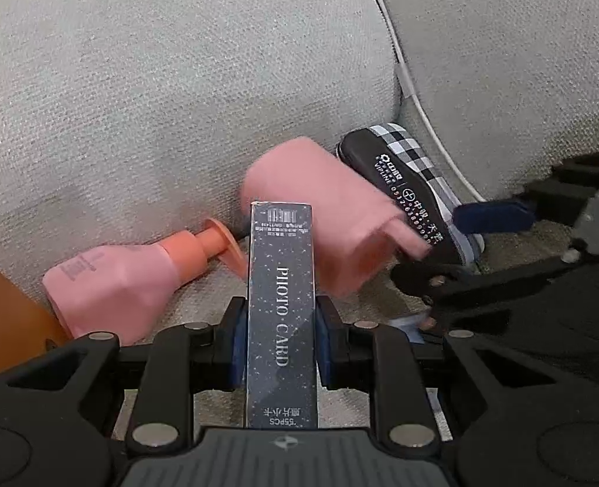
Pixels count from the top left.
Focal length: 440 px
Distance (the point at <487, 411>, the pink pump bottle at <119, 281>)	15.6 centimetres
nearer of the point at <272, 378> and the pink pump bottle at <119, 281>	The point at <272, 378>
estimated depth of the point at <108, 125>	18.0 centimetres
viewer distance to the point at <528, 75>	20.5 centimetres
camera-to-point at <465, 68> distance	23.2 centimetres
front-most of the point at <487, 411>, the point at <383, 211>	The point at <487, 411>
